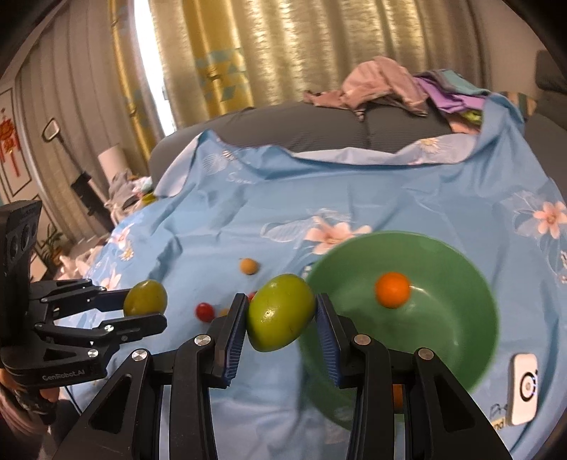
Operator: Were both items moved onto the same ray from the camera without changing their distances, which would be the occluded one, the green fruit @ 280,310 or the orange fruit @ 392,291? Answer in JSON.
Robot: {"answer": "the orange fruit"}
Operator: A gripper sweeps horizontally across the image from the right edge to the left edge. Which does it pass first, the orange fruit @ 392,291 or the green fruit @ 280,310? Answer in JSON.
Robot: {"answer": "the orange fruit"}
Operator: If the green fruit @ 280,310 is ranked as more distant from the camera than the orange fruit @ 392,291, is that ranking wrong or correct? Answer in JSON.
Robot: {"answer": "wrong"}
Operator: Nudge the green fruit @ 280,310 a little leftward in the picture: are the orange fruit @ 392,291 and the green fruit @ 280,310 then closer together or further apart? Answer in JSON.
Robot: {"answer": "further apart"}
